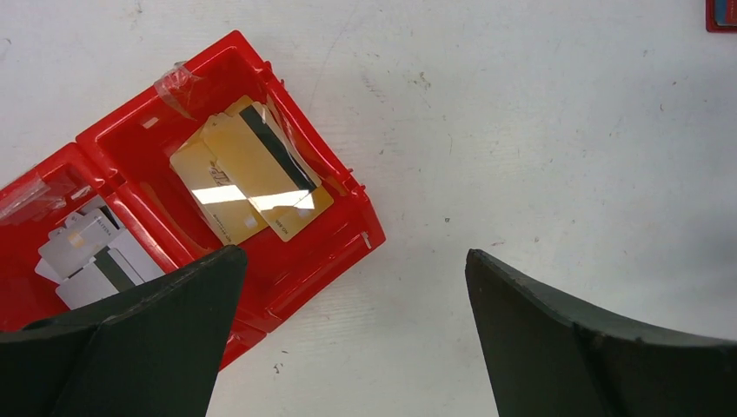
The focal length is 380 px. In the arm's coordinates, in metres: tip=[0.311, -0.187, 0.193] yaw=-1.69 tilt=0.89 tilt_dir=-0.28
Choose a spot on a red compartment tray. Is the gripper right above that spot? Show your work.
Red compartment tray: pixel (326, 261)
Where the gripper would land: (323, 231)
Gap right in the picture: about -0.001 m
Gap up in the picture: about -0.020 m
Picture right, in the arm's axes = (cos(yaw), sin(yaw)) = (cos(-1.69), sin(-1.69)) = (-0.119, -0.993)
Picture up, in the arm's axes = (-sin(yaw), cos(yaw)) = (0.993, -0.119)
Move = gap right * picture right + gap up * picture up = -0.001 * (-0.119, -0.993) + (-0.020) * (0.993, -0.119) = (-0.020, 0.003) m
Goal = tip + move = (0.311, -0.187) + (-0.020, 0.003) = (0.291, -0.184) m
Distance to move = sqrt((-0.020)^2 + 0.003^2) = 0.02022 m
Lined up (within 0.02 m)? 0.02022 >= 0.02, so no
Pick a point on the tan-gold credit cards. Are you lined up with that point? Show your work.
Tan-gold credit cards: pixel (253, 175)
Where the gripper would land: (323, 231)
Gap right in the picture: about -0.058 m
Gap up in the picture: about 0.046 m
Picture right, in the arm's axes = (cos(yaw), sin(yaw)) = (cos(-1.69), sin(-1.69)) = (-0.119, -0.993)
Picture up, in the arm's axes = (-sin(yaw), cos(yaw)) = (0.993, -0.119)
Move = gap right * picture right + gap up * picture up = -0.058 * (-0.119, -0.993) + 0.046 * (0.993, -0.119) = (0.053, 0.052) m
Goal = tip + move = (0.311, -0.187) + (0.053, 0.052) = (0.364, -0.135) m
Distance to move = sqrt(0.053^2 + 0.052^2) = 0.074 m
Lined up (within 0.02 m)? 0.074 >= 0.02, so no
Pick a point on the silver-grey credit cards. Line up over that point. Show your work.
Silver-grey credit cards: pixel (88, 253)
Where the gripper would land: (323, 231)
Gap right in the picture: about -0.182 m
Gap up in the picture: about -0.015 m
Picture right, in the arm's axes = (cos(yaw), sin(yaw)) = (cos(-1.69), sin(-1.69)) = (-0.119, -0.993)
Picture up, in the arm's axes = (-sin(yaw), cos(yaw)) = (0.993, -0.119)
Move = gap right * picture right + gap up * picture up = -0.182 * (-0.119, -0.993) + (-0.015) * (0.993, -0.119) = (0.007, 0.183) m
Goal = tip + move = (0.311, -0.187) + (0.007, 0.183) = (0.318, -0.004) m
Distance to move = sqrt(0.007^2 + 0.183^2) = 0.183 m
Lined up before moving (within 0.02 m)? 0.183 >= 0.02, so no
